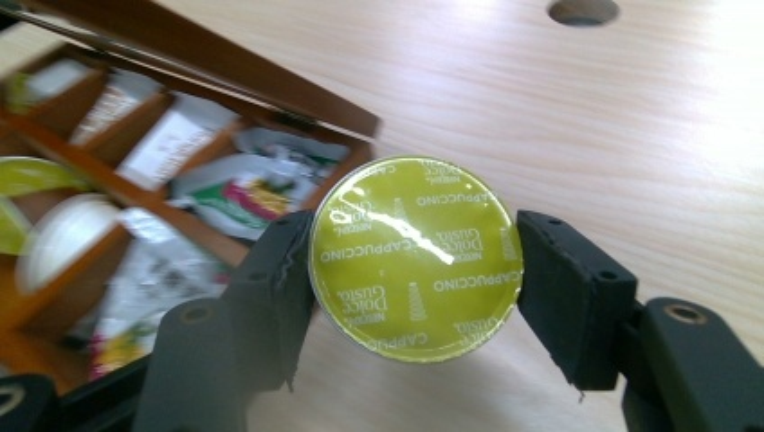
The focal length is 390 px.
If the lid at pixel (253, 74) rolls and bumps the green-lidded coffee capsule at pixel (417, 256), does the green-lidded coffee capsule at pixel (417, 256) get pushed left or right as the camera sees it?
right
If a line-scan sensor read this frame column by column starting from the left edge, which would it capture first, the green-lidded coffee capsule at pixel (417, 256) or the lid?
the lid
